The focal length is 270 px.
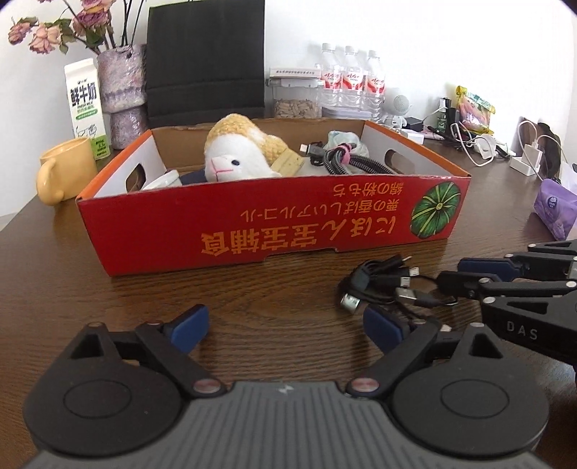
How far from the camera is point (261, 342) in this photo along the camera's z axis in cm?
15.1

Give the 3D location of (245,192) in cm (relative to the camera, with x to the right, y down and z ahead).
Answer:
(-2.6, -3.1, 16.6)

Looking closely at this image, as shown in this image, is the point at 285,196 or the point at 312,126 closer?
the point at 285,196

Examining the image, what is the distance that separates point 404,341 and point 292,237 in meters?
0.129

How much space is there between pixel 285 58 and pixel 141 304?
0.639 m

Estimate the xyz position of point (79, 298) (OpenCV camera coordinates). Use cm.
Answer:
(-16.5, 4.6, 16.5)

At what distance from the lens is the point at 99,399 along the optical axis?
0.044 meters

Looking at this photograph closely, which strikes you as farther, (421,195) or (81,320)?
(421,195)

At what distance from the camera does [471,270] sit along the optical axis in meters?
0.175

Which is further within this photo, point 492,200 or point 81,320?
point 492,200

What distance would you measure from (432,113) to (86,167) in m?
0.887

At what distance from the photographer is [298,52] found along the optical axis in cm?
55.2

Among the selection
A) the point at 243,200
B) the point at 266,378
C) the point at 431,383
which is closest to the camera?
the point at 431,383

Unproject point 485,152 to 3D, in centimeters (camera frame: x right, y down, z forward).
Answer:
(56.3, -24.9, 58.0)

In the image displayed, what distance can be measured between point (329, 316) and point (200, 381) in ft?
0.393

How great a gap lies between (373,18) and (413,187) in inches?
25.46

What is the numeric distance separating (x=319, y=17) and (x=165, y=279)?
68.8 cm

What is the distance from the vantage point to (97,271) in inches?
7.56

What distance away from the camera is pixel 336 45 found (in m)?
0.540

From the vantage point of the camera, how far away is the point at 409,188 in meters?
0.193

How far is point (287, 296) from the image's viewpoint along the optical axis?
183 mm

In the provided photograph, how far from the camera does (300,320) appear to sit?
166mm

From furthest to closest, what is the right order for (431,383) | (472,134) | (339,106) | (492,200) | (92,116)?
(472,134), (339,106), (92,116), (492,200), (431,383)
